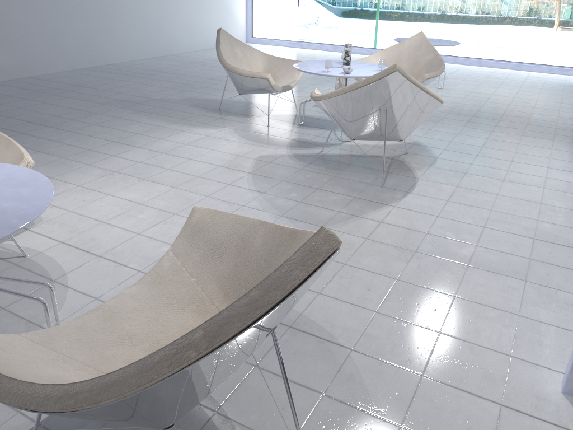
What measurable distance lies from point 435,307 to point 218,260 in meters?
0.95

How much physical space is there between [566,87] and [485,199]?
4.67 metres

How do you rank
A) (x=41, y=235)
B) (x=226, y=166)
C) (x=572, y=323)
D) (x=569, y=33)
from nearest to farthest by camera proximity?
(x=572, y=323) → (x=41, y=235) → (x=226, y=166) → (x=569, y=33)

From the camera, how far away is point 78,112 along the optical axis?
15.2ft

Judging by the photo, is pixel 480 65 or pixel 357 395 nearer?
pixel 357 395

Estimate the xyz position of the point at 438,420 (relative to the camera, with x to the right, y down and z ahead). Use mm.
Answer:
(457, 616, 1487)

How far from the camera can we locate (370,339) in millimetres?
1817

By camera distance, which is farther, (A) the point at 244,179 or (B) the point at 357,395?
(A) the point at 244,179

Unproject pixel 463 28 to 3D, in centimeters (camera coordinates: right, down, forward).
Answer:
(340, -359, 955)

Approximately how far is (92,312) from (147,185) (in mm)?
1758

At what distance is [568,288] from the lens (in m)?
2.17

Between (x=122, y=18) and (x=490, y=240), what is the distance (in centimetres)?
645

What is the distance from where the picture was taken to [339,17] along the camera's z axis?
10.6 meters

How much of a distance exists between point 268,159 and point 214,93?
89.9 inches

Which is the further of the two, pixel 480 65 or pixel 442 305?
pixel 480 65

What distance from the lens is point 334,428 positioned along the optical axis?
1.45 m

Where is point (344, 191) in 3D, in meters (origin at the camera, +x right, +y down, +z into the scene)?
(0.36, -0.15, 3.09)

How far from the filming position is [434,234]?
2.59 metres

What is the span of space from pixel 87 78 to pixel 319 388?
5.68 metres

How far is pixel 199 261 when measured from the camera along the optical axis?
1.59 meters

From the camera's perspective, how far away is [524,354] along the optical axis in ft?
5.80

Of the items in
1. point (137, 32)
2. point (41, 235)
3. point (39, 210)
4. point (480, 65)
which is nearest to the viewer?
point (39, 210)

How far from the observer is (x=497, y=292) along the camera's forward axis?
2.12 m
